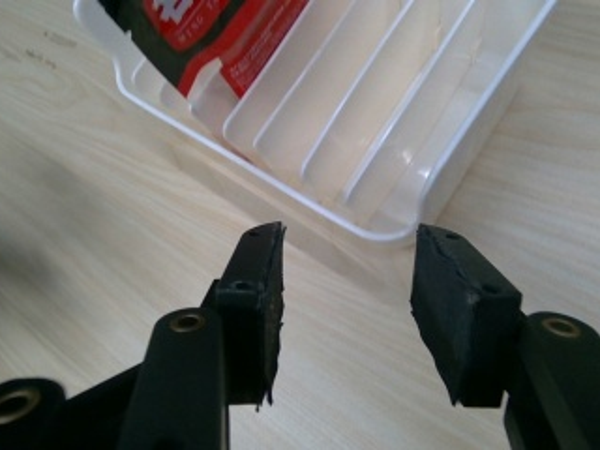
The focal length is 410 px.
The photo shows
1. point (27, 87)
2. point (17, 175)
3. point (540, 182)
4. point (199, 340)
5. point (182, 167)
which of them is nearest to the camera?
point (199, 340)

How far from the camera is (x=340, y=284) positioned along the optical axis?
0.235 meters

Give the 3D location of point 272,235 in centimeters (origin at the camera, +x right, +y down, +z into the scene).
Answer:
(-0.6, 0.2, 9.6)

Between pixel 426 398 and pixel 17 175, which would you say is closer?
pixel 426 398

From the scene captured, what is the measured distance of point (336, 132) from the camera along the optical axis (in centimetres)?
20.1

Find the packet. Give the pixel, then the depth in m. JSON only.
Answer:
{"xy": [212, 36], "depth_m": 0.183}

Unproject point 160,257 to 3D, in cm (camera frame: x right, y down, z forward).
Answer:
(-9.5, 2.2, 28.0)

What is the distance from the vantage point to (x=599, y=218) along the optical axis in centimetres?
20.0

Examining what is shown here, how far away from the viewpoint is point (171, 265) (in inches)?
10.86

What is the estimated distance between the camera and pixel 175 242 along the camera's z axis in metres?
0.279

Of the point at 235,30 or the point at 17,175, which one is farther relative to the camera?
the point at 17,175

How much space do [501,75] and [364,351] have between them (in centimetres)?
14.9

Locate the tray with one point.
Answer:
(435, 201)

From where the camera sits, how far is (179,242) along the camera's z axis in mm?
278

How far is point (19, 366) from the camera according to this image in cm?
29.7

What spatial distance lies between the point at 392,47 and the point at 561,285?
0.479 ft

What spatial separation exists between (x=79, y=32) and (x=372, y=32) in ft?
0.945

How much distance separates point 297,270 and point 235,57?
12.3 cm

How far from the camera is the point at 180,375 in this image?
5.7cm
